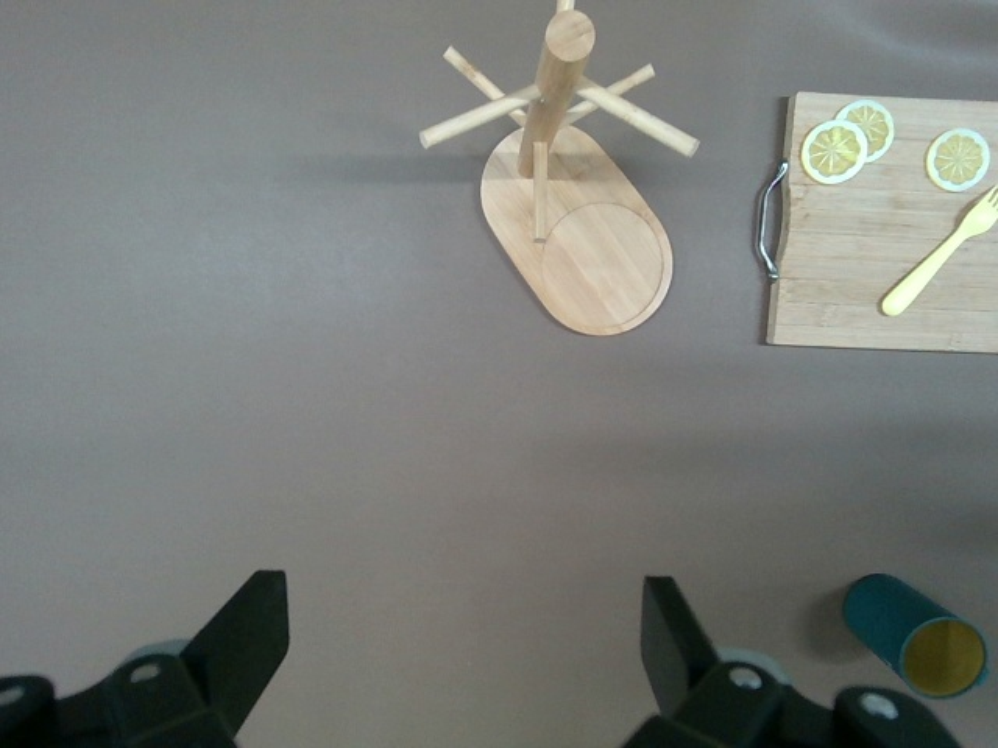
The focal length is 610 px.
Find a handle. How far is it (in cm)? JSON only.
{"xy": [913, 284], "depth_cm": 58.7}
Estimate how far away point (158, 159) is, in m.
0.57
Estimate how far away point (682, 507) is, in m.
0.63
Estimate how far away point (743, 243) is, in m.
0.60
